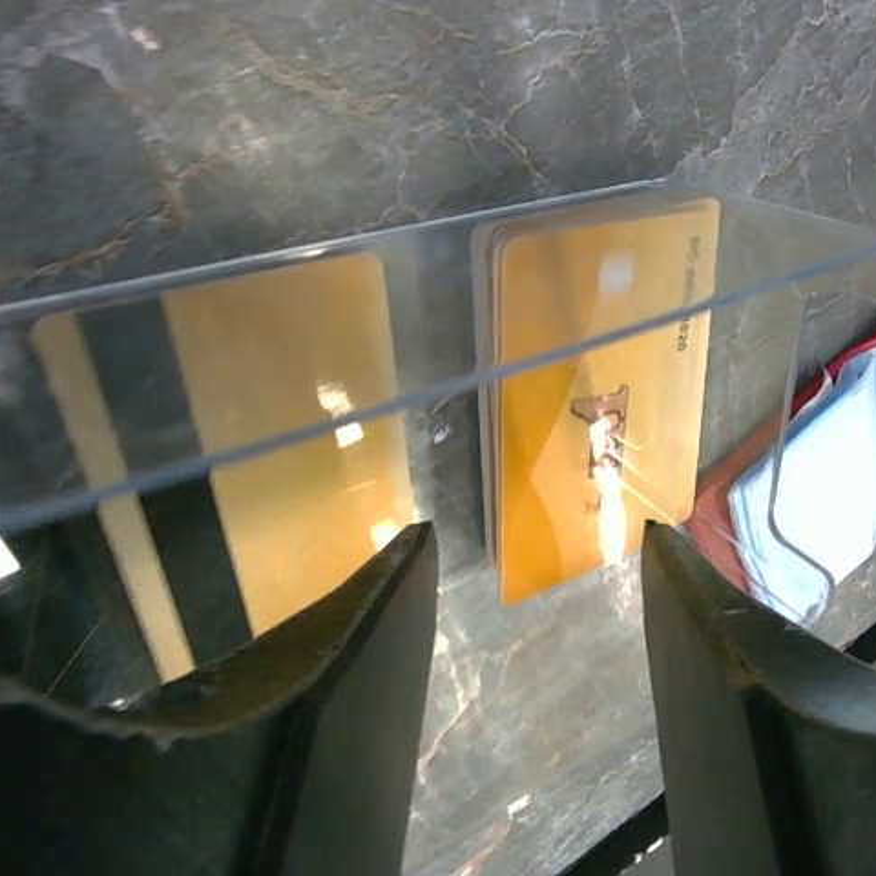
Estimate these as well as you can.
| side offset from the fingertips to the gold card at pixel (597,415) (cm) | 1.3 right |
| end effector approach distance the gold card at pixel (597,415) (cm) | 3.7 |
